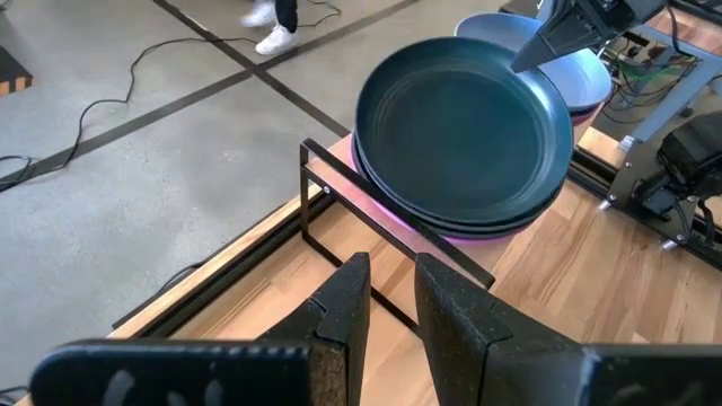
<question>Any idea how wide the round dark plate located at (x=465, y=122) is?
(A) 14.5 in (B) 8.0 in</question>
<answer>B</answer>
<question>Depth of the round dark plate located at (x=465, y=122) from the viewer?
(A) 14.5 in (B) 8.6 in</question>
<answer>A</answer>
